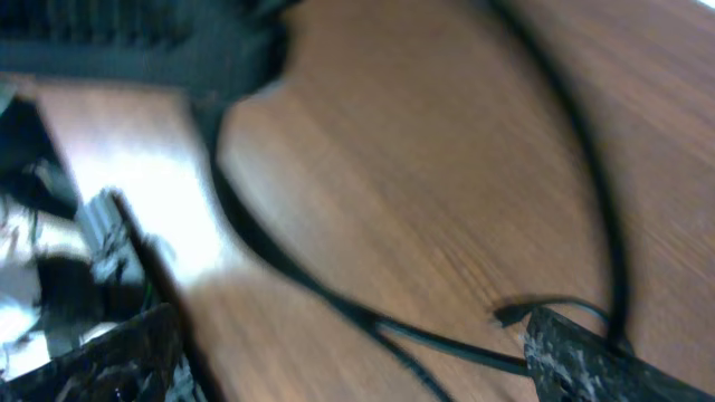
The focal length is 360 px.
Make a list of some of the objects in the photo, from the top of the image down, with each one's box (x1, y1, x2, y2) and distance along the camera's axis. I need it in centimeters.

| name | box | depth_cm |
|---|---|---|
| black cable | [487, 0, 630, 348] | 44.3 |
| black cable | [493, 296, 609, 328] | 38.5 |
| black cable | [379, 318, 528, 376] | 37.5 |
| black cable | [372, 332, 455, 402] | 39.2 |

